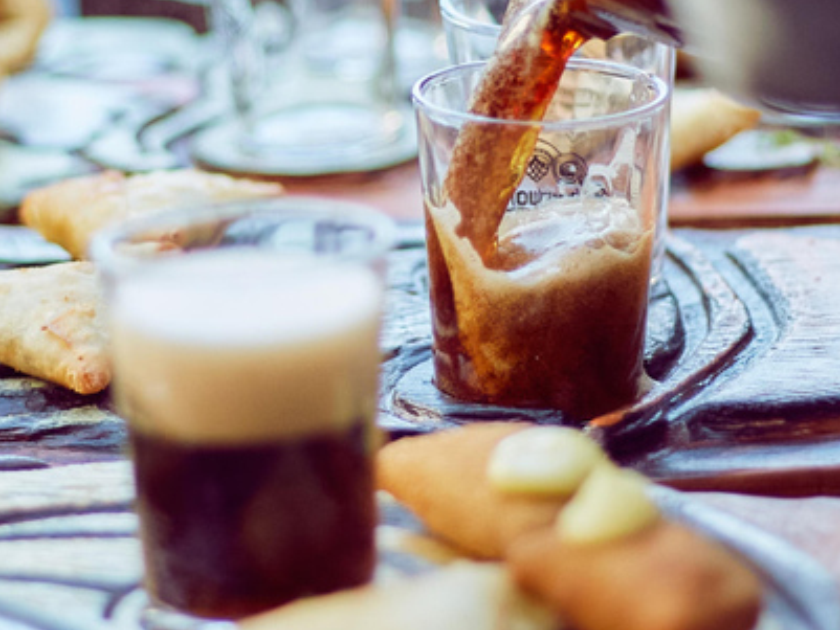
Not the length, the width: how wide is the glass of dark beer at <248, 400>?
55 millimeters
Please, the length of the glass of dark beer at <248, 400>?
89 millimeters
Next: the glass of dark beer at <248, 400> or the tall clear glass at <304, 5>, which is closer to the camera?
The glass of dark beer
